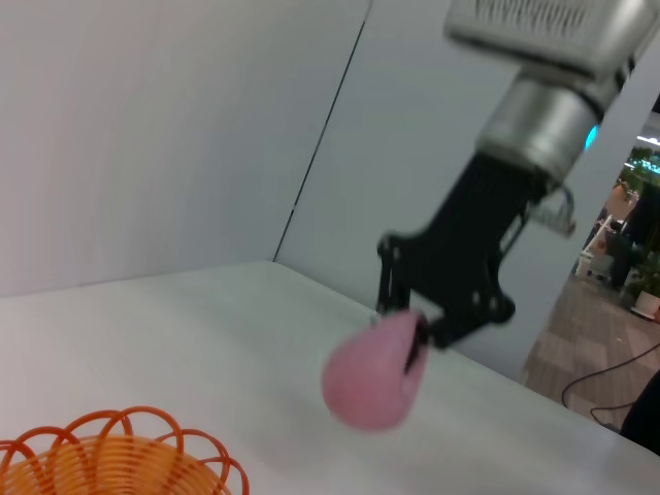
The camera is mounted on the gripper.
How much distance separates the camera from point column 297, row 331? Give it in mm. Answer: Somewhere near 685 millimetres.
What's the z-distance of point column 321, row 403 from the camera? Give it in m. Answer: 0.539 metres.
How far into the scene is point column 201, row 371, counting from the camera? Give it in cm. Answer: Looks like 51.7 centimetres.
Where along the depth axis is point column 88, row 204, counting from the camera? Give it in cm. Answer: It's roughly 55.8 centimetres from the lens.
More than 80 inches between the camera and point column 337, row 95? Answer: No.
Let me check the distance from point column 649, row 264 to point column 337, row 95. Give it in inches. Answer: Roughly 140.2 inches.
